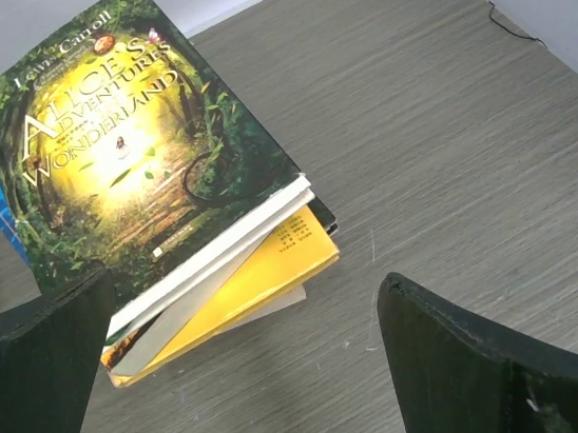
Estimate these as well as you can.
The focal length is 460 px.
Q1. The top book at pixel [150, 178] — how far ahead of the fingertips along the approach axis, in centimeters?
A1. 10.0

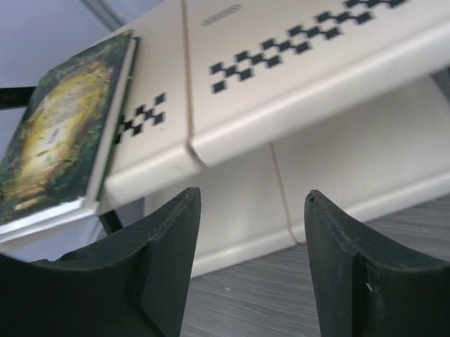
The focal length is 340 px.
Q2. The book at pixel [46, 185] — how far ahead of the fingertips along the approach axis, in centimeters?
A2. 7.7

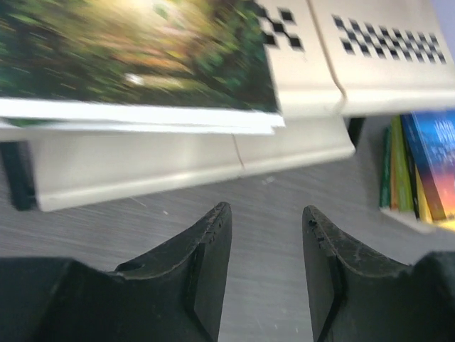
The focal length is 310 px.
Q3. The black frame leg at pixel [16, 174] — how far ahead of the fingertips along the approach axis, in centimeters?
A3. 9.5

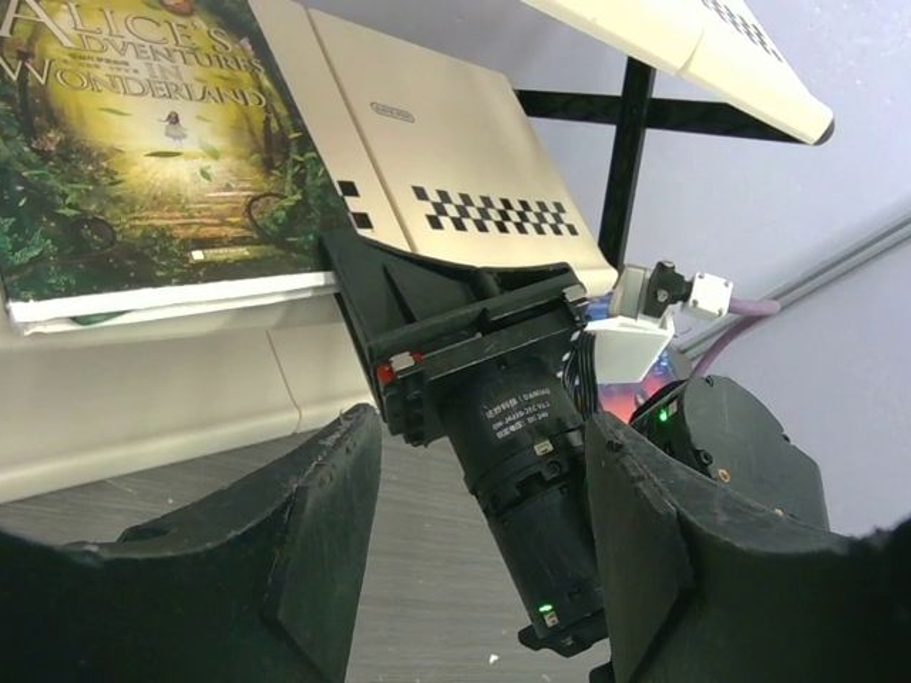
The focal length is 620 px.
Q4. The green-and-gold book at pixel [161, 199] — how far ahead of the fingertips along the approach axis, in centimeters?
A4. 13.4

